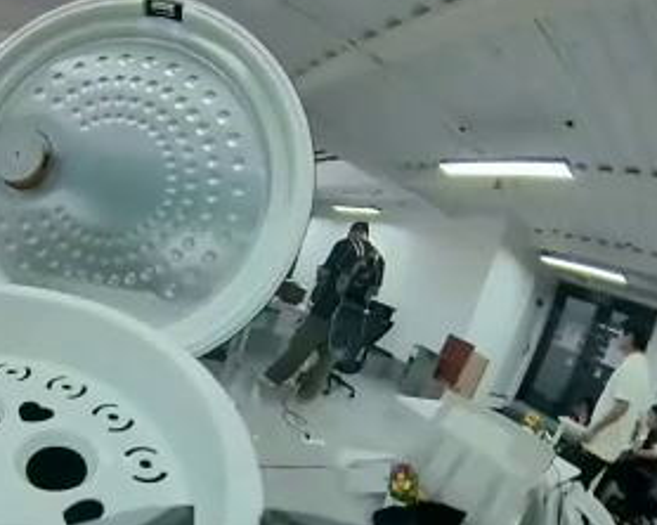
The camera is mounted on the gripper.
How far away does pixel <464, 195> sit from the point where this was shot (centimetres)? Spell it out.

Five hundred six centimetres.

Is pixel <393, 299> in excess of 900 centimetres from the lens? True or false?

False.

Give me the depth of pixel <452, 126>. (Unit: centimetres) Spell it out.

Three hundred fifty-one centimetres.

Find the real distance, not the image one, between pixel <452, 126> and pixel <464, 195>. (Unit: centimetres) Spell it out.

One hundred seventy-three centimetres.

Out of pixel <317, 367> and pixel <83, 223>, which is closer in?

Pixel <83, 223>.

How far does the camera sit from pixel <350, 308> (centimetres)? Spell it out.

Two hundred ninety-eight centimetres.

